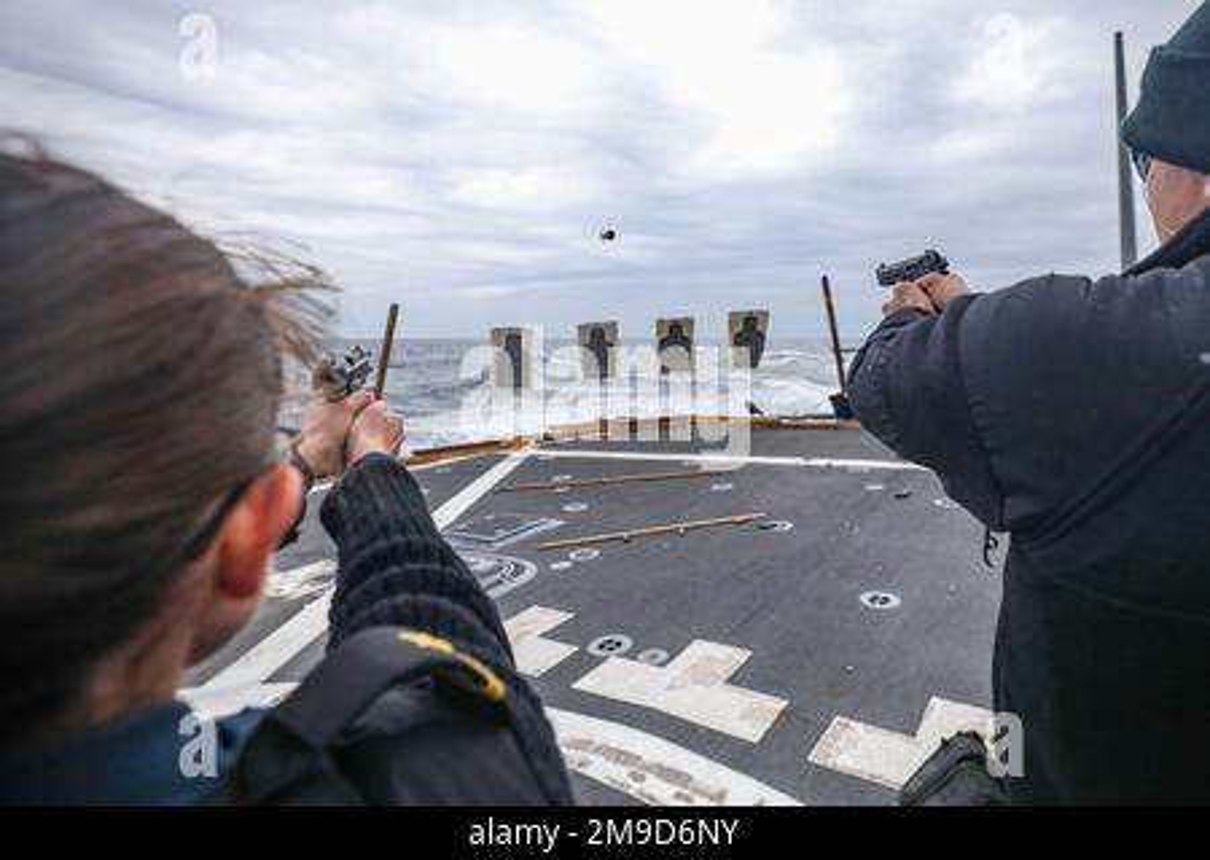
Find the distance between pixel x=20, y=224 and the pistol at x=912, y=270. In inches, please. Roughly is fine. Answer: 64
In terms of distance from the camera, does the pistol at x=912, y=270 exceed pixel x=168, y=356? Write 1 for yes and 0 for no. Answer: 1
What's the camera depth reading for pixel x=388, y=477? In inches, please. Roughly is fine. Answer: 50
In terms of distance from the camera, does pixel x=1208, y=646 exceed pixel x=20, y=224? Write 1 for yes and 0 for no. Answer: 1
